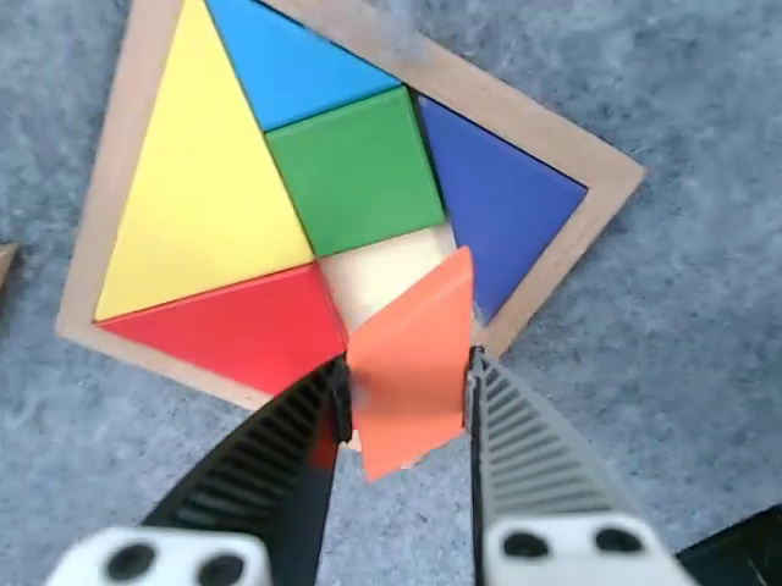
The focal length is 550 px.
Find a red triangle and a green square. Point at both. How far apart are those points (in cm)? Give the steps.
Red triangle: pixel (264, 330), depth ~ 15.9 cm
Green square: pixel (351, 161), depth ~ 13.2 cm
Difference in the image plane ~ 5.0 cm
Depth difference = 15.9 - 13.2 = 2.7 cm
Distance = sqrt(difference in the image plane**2 + depth difference**2) = sqrt(5.0**2 + 2.7**2) = 5.7 cm
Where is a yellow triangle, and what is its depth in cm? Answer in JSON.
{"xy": [210, 222], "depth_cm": 14.2}
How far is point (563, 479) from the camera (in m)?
0.09
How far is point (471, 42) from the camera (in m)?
0.13
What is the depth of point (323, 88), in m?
0.12
